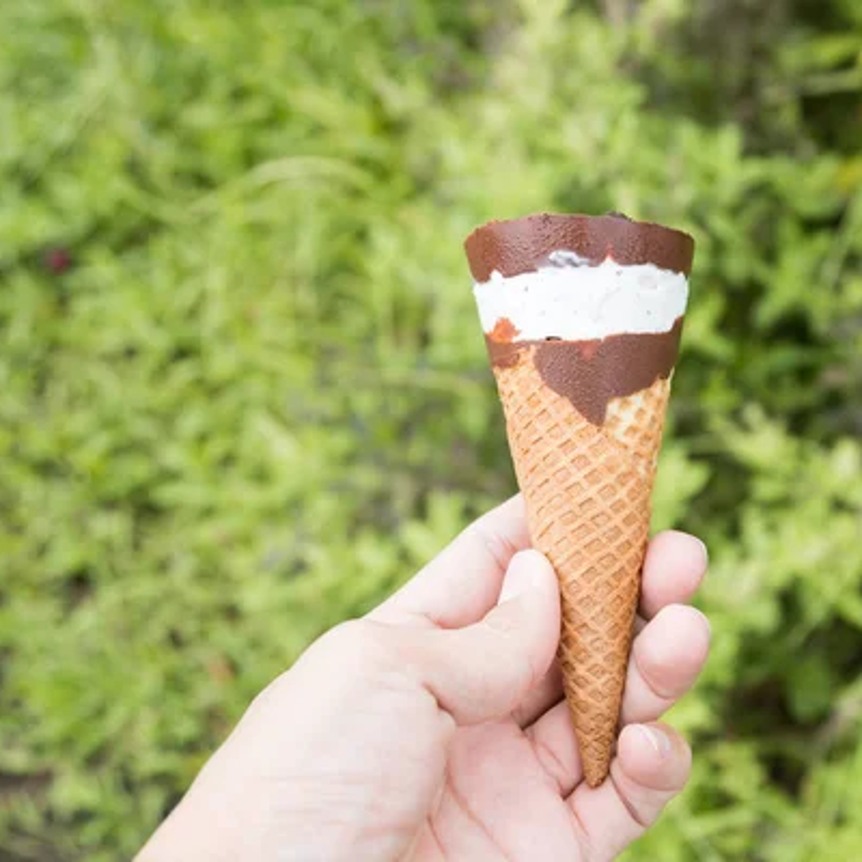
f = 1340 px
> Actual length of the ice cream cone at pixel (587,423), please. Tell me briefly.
I'd put the ice cream cone at pixel (587,423) at 0.131 meters.
